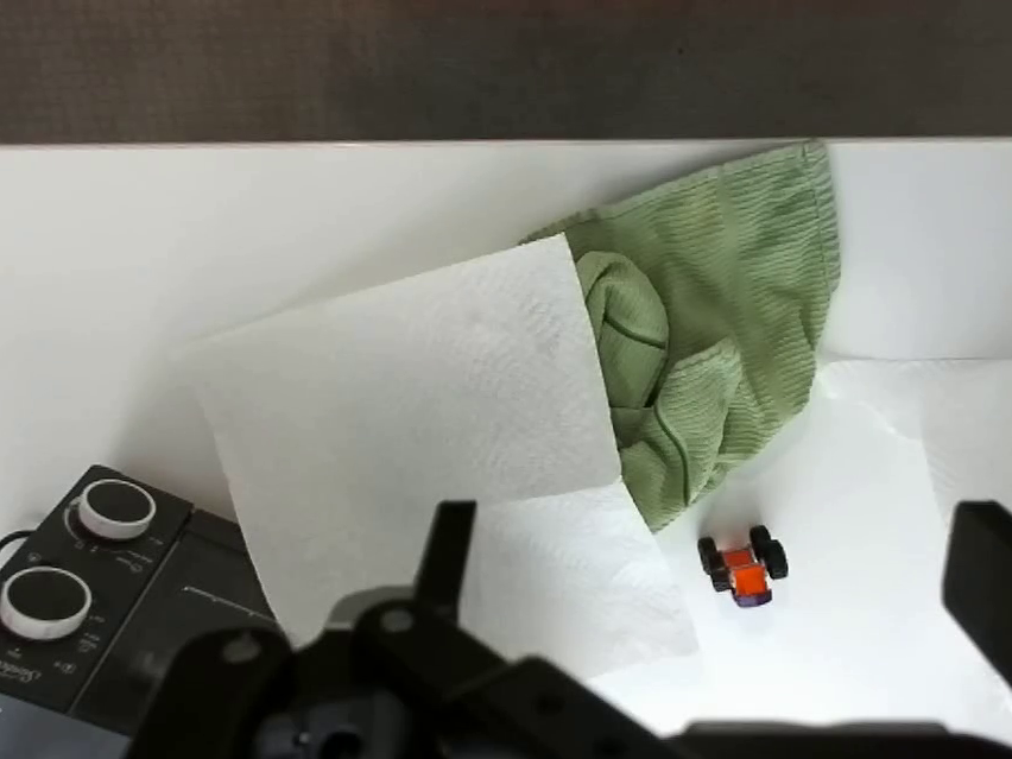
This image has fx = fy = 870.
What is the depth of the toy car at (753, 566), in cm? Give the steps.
Physical size ≈ 5.3 cm
Edges: (709, 576), (786, 559)
Size in the image = √((786 - 709)² + (576 - 559)²) = 79 px
Distance from the camera = focal length × physical size / size in the image = 870 × 5.3 / 79 = 58.4 cm
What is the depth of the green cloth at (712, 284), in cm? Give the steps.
Physical size ≈ 17.7 cm
Edges: (672, 182), (772, 436)
Size in the image = √((772 - 672)² + (436 - 182)²) = 273 px
Distance from the camera = focal length × physical size / size in the image = 870 × 17.7 / 273 = 56.4 cm
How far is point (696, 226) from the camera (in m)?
0.553
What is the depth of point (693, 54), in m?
1.306
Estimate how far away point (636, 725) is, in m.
0.089
